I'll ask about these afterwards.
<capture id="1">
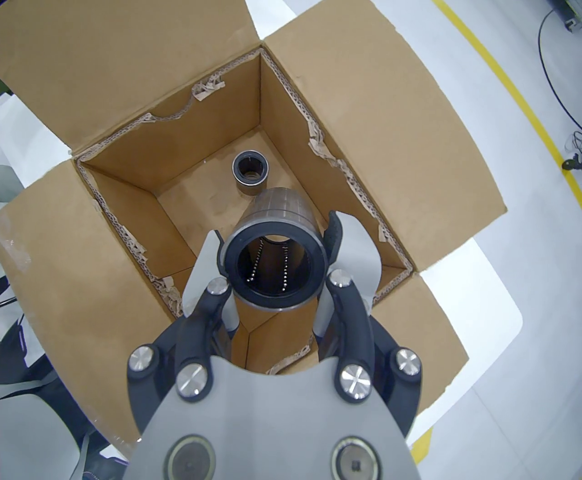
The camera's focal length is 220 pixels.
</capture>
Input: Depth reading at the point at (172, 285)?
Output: About 22 centimeters.
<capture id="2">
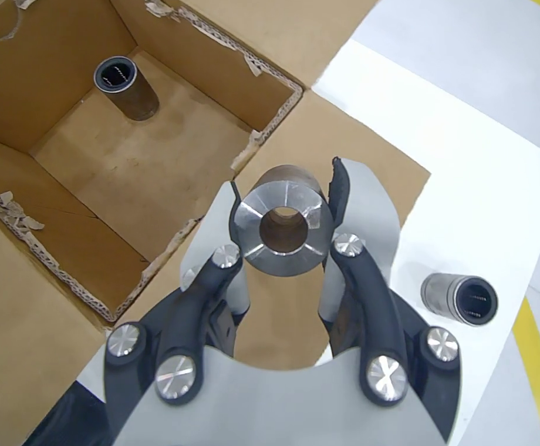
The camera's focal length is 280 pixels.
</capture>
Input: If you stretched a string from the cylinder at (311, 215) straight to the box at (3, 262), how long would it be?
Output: They're about 23 centimeters apart.
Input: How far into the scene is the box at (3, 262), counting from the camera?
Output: Close to 21 centimeters.
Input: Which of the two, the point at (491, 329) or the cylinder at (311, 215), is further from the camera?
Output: The point at (491, 329) is the farther one.
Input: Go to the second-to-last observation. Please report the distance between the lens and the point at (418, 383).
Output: That's 6 centimeters.
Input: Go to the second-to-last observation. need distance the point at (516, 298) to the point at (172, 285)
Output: About 174 centimeters, straight-line.
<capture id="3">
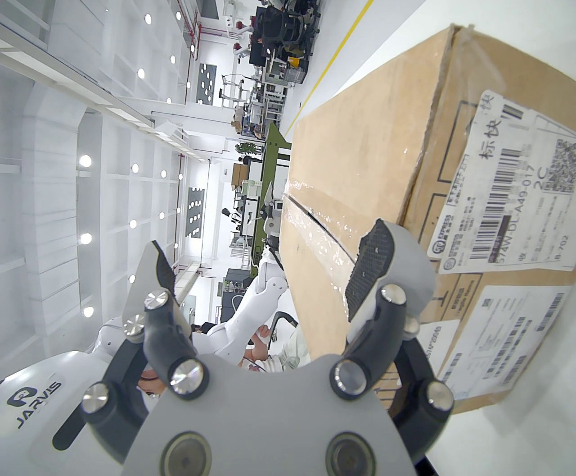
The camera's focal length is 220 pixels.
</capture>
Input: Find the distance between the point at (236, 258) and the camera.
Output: The depth is 623 centimeters.
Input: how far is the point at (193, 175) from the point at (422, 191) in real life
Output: I get 720 centimeters.
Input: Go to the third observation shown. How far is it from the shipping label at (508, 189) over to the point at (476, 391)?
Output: Looks like 15 centimeters.
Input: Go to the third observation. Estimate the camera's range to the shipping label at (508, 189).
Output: I'd say 9 centimeters.
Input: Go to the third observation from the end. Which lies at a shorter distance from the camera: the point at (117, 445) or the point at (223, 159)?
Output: The point at (117, 445) sits closer.
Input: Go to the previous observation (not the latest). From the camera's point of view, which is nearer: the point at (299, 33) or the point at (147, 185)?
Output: The closer one is the point at (299, 33).
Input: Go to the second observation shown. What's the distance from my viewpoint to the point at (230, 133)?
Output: That's 38 centimeters.
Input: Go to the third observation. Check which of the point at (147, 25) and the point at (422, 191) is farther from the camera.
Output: The point at (147, 25), I'd say.
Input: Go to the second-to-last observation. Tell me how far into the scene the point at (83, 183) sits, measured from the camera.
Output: It's about 37 centimeters away.
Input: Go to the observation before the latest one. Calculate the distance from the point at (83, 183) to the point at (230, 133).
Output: Best guess: 20 centimeters.
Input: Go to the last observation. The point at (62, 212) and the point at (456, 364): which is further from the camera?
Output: It would be the point at (62, 212).
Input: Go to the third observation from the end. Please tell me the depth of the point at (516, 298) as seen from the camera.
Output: I'd estimate 113 centimeters.
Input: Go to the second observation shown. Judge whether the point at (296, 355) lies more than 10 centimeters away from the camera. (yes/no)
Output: Yes.
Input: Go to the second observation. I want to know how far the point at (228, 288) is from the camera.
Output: About 9 centimeters from the camera.
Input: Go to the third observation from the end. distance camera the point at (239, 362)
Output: About 27 centimeters.
